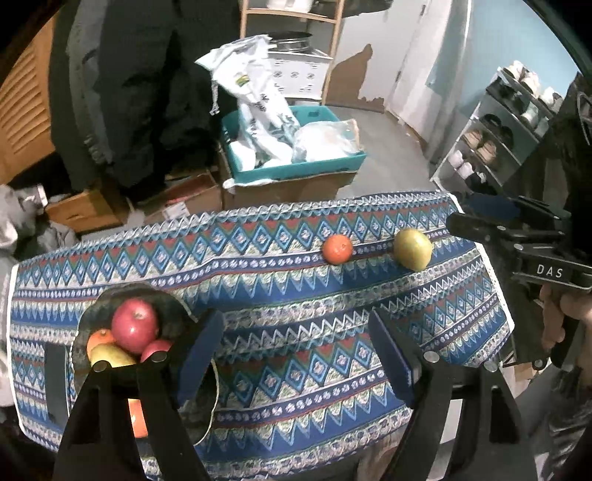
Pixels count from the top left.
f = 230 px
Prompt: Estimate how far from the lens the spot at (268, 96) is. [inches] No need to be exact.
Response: About 20 in.

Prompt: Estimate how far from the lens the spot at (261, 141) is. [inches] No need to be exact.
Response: About 20 in.

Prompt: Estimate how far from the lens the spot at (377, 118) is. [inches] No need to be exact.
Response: About 59 in.

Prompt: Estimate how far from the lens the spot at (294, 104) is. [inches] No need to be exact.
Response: About 26 in.

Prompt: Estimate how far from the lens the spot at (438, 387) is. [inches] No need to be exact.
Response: About 2 in.

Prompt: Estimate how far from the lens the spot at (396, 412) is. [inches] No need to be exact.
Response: About 9 in.

